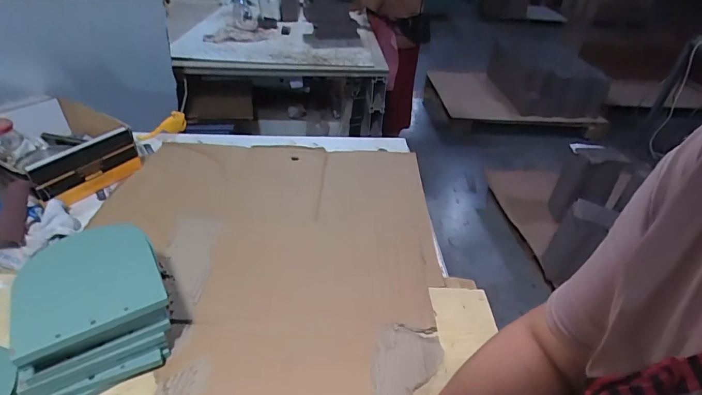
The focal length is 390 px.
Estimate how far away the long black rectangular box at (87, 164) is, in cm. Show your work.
Edges: (33, 184), (135, 141)
True span ≈ 21.8 cm
Apparent span = √((135 - 33)² + (184 - 141)²) = 111 px
Distance from the camera = focal length · true span / apparent span = 390 · 21.8 / 111 = 76.6 cm
